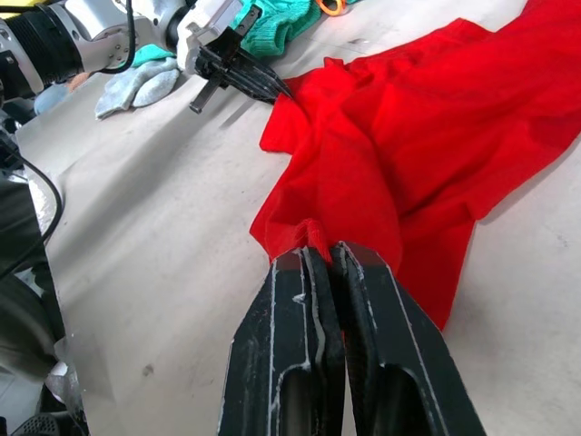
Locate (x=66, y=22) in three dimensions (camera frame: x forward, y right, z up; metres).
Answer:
(0.312, -0.200, 0.173)

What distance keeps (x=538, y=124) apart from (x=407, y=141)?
0.07 meters

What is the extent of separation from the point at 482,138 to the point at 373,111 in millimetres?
75

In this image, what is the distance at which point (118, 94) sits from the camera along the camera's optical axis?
0.52 m

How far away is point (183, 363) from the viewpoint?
229 mm

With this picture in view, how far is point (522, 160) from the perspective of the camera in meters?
0.20

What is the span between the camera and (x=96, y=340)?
0.895 ft

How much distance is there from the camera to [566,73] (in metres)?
0.22

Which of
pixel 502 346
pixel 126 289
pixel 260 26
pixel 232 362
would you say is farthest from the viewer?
pixel 260 26

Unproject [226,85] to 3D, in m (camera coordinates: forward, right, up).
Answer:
(0.389, -0.070, 0.143)

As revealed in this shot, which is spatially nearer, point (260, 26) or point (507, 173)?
point (507, 173)

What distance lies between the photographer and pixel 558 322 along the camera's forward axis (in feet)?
0.52

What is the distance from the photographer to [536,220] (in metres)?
0.19

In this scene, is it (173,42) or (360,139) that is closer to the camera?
(360,139)

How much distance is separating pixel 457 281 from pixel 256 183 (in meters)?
0.17

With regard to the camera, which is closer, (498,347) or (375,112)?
(498,347)

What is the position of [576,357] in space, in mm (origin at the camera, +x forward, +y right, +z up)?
(149, 122, -60)

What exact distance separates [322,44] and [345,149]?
213 millimetres

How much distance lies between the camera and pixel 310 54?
0.39m

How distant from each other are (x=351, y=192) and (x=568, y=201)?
11.6 centimetres

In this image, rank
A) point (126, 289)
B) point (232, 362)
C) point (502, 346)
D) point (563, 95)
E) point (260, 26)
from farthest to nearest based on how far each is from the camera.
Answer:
point (260, 26) → point (126, 289) → point (563, 95) → point (502, 346) → point (232, 362)

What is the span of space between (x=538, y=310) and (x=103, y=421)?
0.872ft

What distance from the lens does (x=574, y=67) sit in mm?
219
